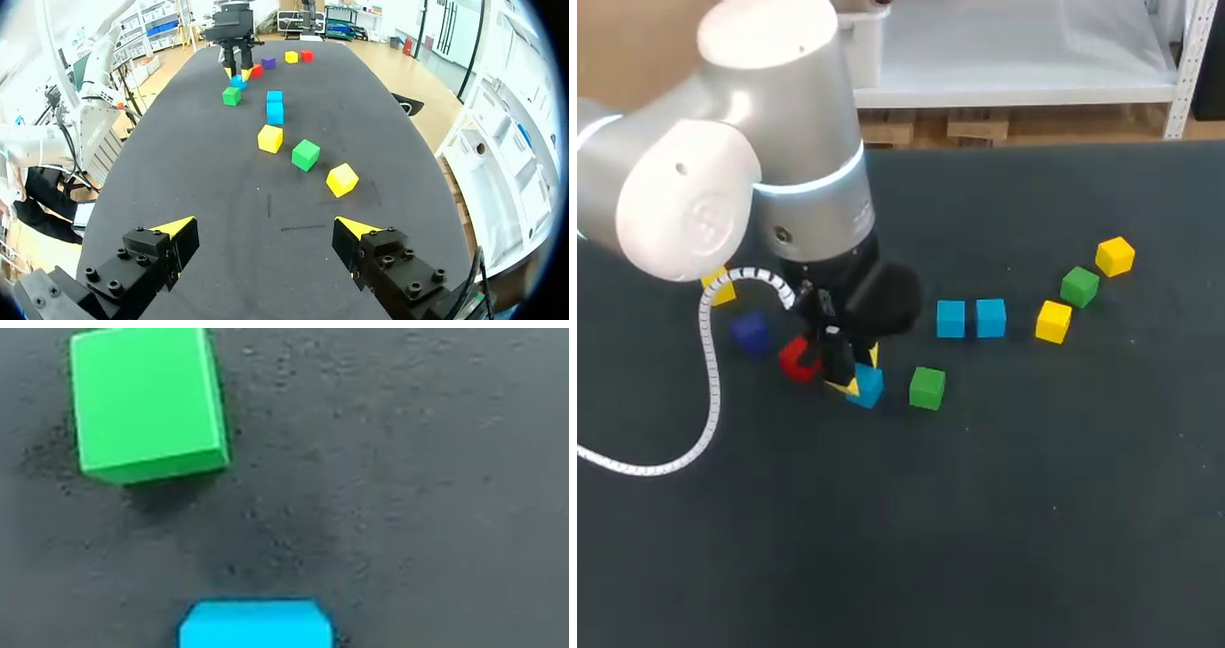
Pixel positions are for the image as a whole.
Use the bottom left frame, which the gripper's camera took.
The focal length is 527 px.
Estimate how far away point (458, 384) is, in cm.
13.6
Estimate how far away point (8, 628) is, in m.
0.129
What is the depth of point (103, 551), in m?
0.131
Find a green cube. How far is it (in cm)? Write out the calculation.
Location: (148, 393)
Endpoints: (73, 412), (220, 388)
Size in pixels = sqrt((220 - 73)**2 + (412 - 388)**2) = 149 px
True size ~ 3.1 cm
Depth = focal length * true size / size in pixels = 527 * 3.1 / 149 = 11.0 cm
